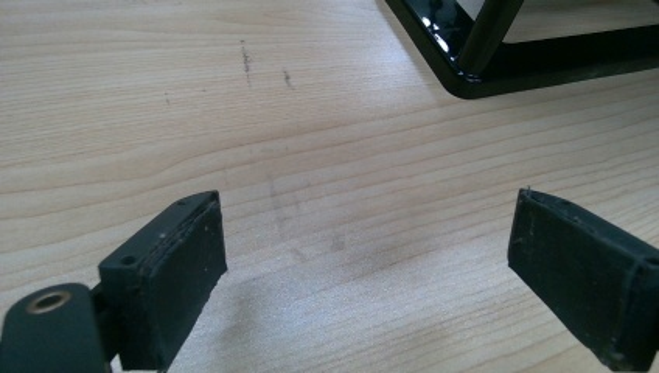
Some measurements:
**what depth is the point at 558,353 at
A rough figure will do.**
5 inches

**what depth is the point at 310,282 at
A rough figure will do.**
5 inches

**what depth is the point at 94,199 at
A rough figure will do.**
5 inches

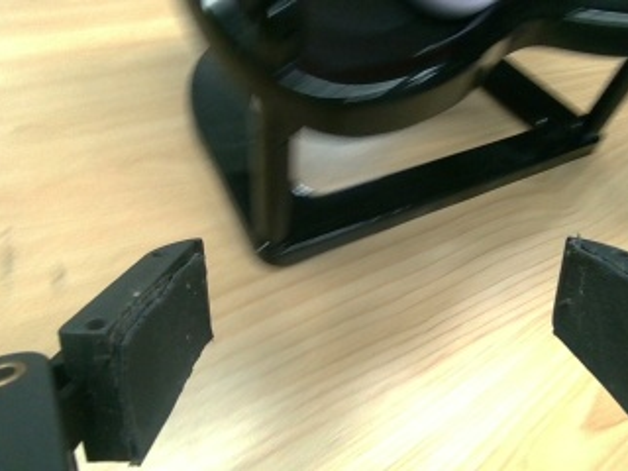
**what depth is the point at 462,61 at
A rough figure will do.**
6 inches

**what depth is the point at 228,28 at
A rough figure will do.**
5 inches

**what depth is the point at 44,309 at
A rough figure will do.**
8 inches

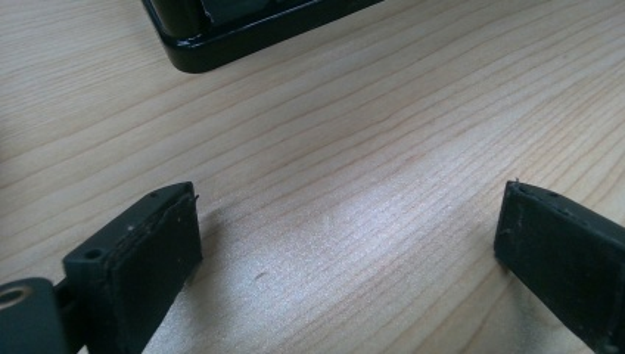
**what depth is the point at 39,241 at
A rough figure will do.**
4 inches

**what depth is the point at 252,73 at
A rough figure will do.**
5 inches

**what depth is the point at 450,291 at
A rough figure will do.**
4 inches

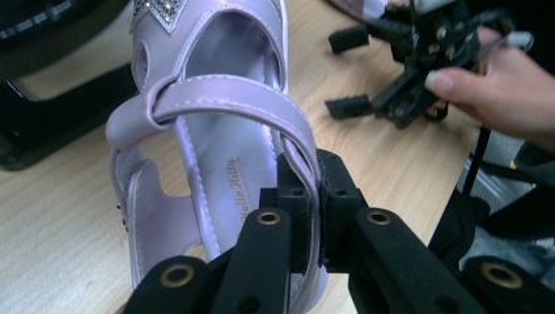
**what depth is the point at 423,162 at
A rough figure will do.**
12 inches

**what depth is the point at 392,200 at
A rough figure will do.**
10 inches

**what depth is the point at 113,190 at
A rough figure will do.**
8 inches

